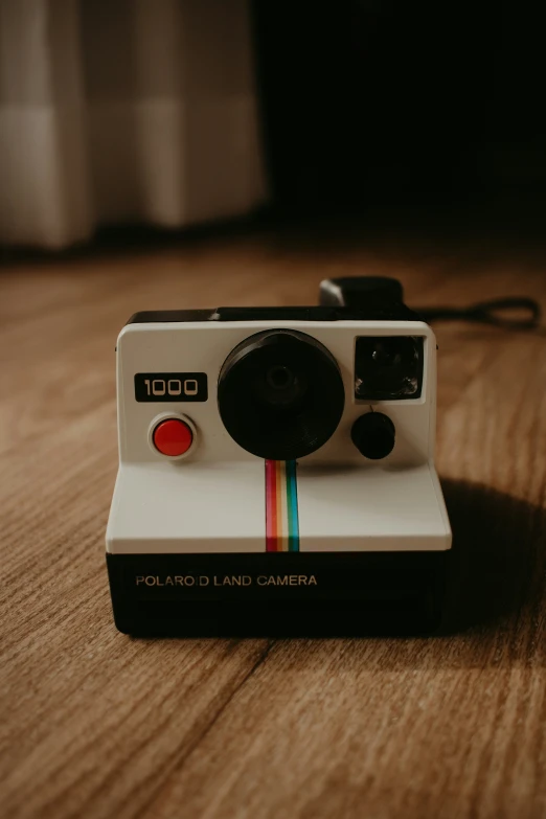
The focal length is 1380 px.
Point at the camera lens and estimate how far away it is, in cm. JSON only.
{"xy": [280, 394], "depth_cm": 40.2}
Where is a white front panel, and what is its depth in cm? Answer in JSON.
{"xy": [242, 508], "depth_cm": 39.5}
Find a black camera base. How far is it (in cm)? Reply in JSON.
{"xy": [276, 595], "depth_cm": 39.1}
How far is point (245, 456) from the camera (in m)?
0.414
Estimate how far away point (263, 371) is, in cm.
39.9
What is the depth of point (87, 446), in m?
0.549
